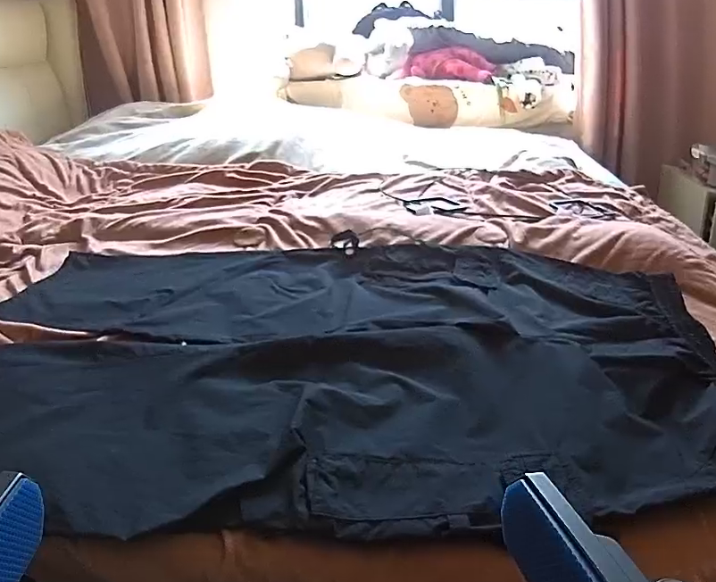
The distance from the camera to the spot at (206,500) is 26 cm.
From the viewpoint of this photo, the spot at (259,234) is 67 cm away.
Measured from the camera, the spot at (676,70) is 138 cm away.
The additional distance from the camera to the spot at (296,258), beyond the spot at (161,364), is 22 cm.
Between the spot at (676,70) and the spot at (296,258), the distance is 141 cm.
